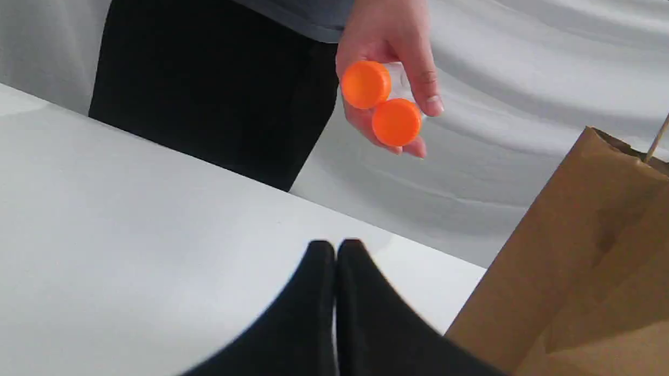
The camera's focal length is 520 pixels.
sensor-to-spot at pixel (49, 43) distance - 1.21 m.
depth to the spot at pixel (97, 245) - 0.50 m.
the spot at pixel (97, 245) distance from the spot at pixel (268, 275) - 0.17 m.
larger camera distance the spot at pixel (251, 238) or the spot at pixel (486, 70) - The spot at pixel (486, 70).
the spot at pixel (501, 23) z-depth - 1.16 m.
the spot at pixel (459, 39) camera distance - 1.15 m.
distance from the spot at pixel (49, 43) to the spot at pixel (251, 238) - 0.91 m.
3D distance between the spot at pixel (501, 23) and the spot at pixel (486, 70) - 0.11 m.
